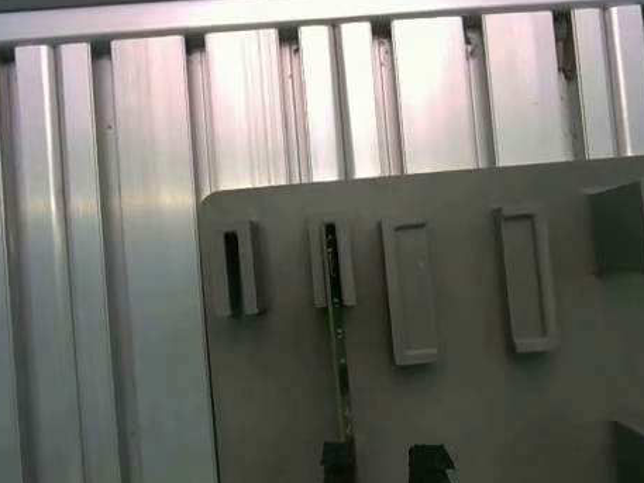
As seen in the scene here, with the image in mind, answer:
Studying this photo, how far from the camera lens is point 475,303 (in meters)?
0.224

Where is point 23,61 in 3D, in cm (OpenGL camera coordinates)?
(-12.6, 7.6, -23.9)

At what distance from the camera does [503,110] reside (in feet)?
0.776

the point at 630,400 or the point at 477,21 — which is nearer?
the point at 630,400

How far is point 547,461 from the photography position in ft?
0.726

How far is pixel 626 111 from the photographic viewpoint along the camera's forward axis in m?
0.236

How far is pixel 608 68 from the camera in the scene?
23.8cm

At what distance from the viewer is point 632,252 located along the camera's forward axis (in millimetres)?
199

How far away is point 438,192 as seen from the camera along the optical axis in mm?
227

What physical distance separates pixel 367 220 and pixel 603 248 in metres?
0.095

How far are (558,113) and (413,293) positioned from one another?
10.2 centimetres

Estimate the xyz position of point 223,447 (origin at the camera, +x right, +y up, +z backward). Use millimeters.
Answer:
(-40, -83, -225)

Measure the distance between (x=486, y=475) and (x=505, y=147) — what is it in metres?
0.136

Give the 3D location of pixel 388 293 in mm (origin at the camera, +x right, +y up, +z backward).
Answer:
(26, -20, -218)

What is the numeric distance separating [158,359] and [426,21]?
0.182 m

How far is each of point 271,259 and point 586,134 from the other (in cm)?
14.5

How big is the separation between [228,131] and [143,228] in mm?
54

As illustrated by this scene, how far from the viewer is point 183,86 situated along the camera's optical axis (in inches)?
9.40

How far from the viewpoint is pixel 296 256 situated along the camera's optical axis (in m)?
0.226
